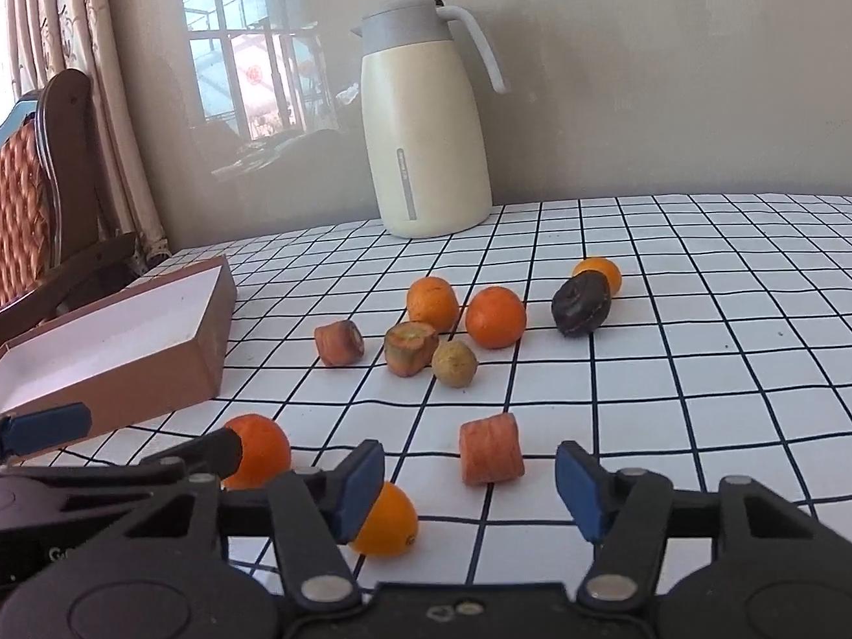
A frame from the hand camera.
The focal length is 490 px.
Operator: Would the dark round fruit @ (582, 304) have to shift to the right or to the left to be centred horizontally in the shot?
Options: left | right
Robot: left
Operator: Quick one: in the image, is the dark round fruit @ (582, 304) right of the small orange @ (386, 519) or left of it?
Options: right | left
Robot: right
Operator: can you tell me if the carrot-coloured chunk @ (491, 448) is down or up from the dark round fruit @ (582, 304) in the picture?
Options: up | down
Robot: down
